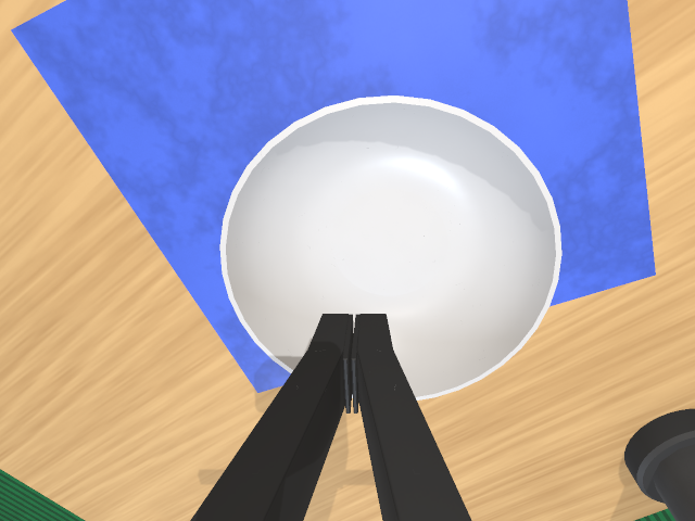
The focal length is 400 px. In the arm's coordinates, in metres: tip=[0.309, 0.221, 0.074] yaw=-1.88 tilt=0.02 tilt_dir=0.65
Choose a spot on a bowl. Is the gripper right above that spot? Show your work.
Bowl: pixel (394, 238)
Spot straight below the gripper: (369, 232)
Gap right in the image ≈ 0.016 m
Gap up in the image ≈ -0.004 m
Image right, in the arm's axes = (cos(yaw), sin(yaw)) = (cos(-1.88), sin(-1.88)) = (-0.304, -0.953)
Image up, in the arm's axes = (-sin(yaw), cos(yaw)) = (0.953, -0.304)
Move = gap right × image right + gap up × image up = 0.016 × (-0.304, -0.953) + (-0.004) × (0.953, -0.304) = (-0.009, -0.014) m
Goal = tip + move = (0.309, 0.221) + (-0.009, -0.014) = (0.300, 0.207) m
Distance to move = √((-0.009)² + (-0.014)²) = 0.017 m
Lined up (within 0.02 m)? 0.017 < 0.02, so yes
